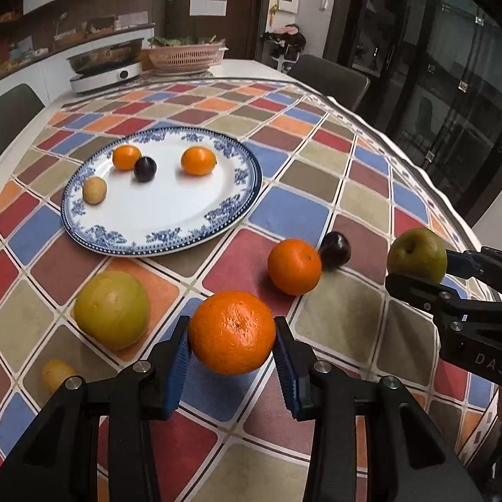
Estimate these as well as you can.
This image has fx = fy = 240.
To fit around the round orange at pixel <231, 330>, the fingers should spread 3.9 centimeters.
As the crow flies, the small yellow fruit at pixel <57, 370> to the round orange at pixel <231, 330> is 11.8 centimeters.
